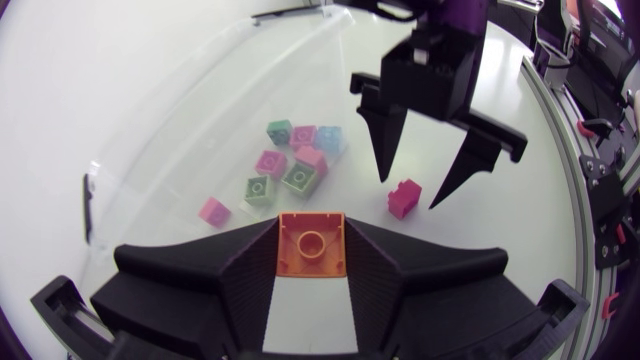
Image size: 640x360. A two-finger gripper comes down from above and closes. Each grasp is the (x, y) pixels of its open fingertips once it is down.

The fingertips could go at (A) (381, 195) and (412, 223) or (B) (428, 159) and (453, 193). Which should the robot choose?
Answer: A

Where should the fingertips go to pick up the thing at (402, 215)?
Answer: [[388, 190], [418, 215]]

